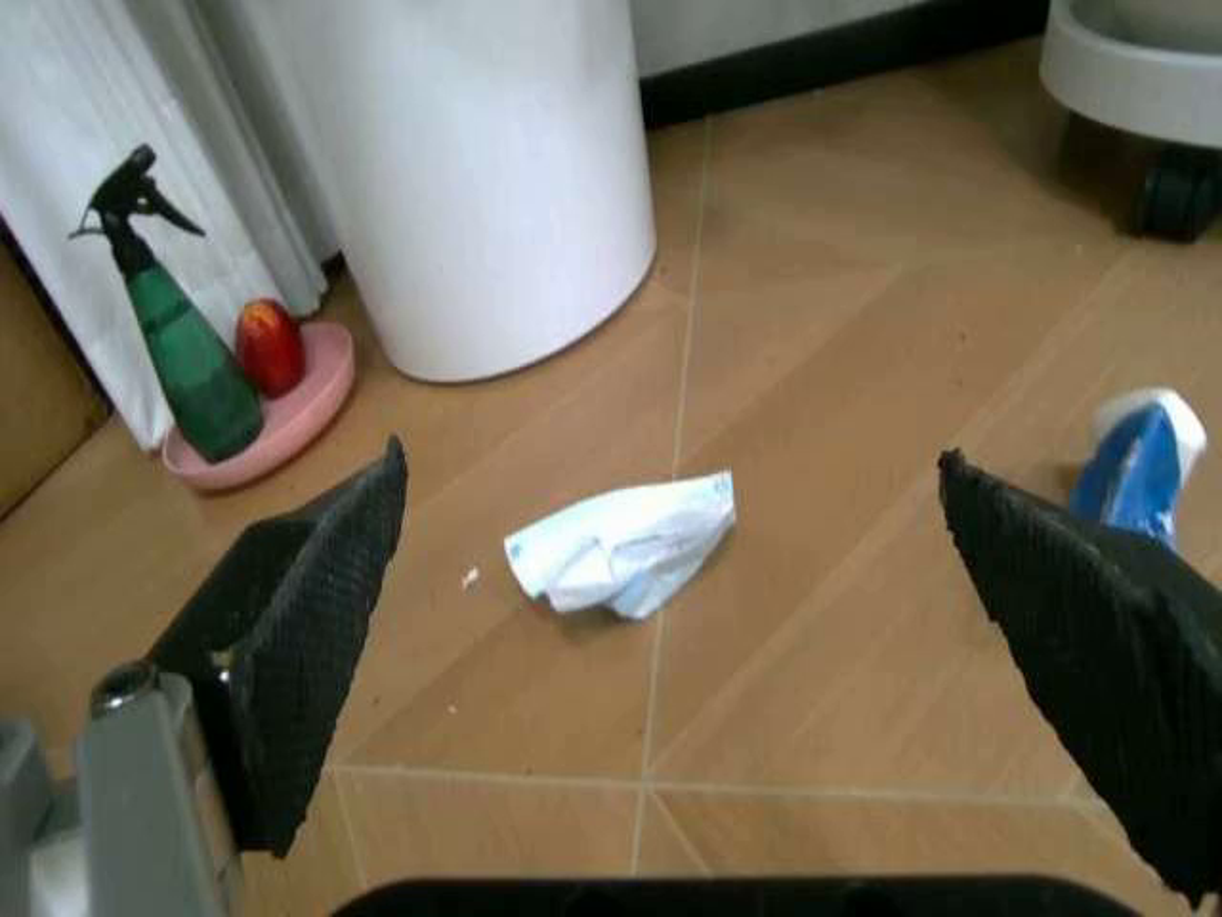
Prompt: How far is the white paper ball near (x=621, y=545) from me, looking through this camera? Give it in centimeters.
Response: 42.4 centimeters

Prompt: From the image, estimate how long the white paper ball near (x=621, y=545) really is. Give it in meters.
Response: 0.144 meters

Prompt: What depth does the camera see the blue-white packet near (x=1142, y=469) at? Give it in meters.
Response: 0.323 meters

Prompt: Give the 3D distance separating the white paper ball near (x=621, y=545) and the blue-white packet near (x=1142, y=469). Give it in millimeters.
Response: 293 millimeters

